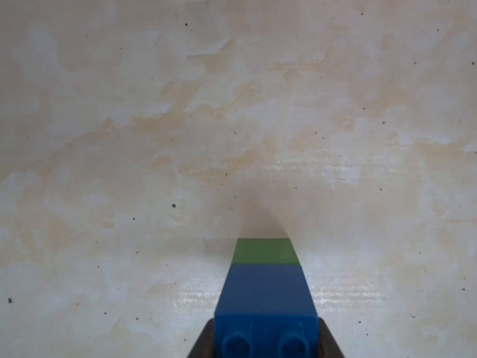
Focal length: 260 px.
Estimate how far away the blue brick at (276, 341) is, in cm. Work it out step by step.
Actual size ≈ 3.1 cm
Endpoints: (214, 341), (317, 341)
Size in pixels = 317 - 214 = 103 px
Depth = focal length * actual size / size in pixels = 260 * 3.1 / 103 = 7.8 cm
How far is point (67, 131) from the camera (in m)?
0.146
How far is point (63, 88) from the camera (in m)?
0.145
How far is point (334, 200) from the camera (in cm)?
15.5
